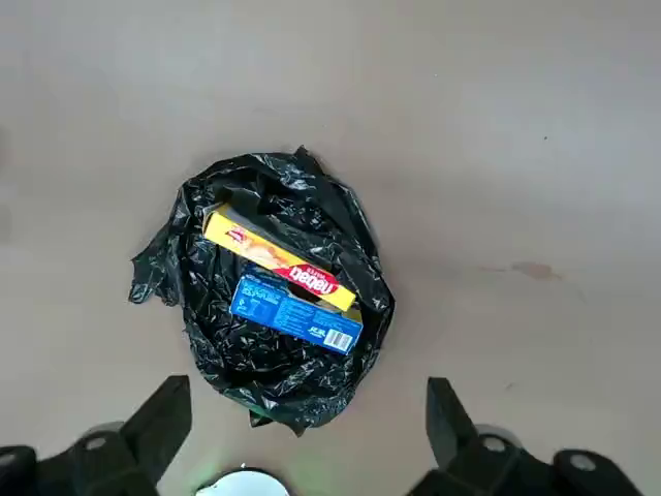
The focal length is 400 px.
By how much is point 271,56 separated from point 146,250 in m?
0.306

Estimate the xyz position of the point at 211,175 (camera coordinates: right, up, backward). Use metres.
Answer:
(-0.151, 0.098, -0.498)

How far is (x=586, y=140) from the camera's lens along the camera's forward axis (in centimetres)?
53.9

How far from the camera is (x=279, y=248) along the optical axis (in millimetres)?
474

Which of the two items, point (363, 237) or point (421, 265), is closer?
point (363, 237)

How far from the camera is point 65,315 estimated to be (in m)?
0.597

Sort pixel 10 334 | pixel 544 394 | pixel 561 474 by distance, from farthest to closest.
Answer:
pixel 544 394 > pixel 10 334 > pixel 561 474

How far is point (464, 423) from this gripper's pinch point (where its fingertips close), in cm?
6.5

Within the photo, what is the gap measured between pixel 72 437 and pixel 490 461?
791mm

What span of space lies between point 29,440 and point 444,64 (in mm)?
867

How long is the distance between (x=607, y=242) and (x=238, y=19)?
0.595 meters

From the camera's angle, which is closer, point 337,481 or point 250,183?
point 250,183

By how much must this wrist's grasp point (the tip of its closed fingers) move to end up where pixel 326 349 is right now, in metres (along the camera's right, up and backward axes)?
(0.000, -0.093, -0.442)

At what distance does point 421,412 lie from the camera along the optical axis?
0.677 metres

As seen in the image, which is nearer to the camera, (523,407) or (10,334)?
(10,334)

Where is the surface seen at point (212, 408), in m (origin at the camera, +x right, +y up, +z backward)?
(-0.198, -0.256, -0.660)

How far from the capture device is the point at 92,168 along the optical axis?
52.9 centimetres

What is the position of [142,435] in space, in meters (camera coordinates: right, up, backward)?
(-0.051, -0.049, -0.107)

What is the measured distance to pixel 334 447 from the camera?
2.280 feet

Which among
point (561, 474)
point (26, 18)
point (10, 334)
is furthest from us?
point (10, 334)

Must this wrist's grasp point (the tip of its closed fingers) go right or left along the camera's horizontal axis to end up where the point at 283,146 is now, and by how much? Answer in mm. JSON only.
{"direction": "left", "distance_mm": 56}

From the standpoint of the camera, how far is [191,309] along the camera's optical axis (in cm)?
57.9

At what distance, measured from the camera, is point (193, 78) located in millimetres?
498

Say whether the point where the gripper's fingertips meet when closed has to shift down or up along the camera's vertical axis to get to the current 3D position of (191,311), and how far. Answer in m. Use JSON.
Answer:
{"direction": "down", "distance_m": 0.033}

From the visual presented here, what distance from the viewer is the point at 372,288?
1.682 ft

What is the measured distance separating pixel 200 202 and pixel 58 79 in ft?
0.746
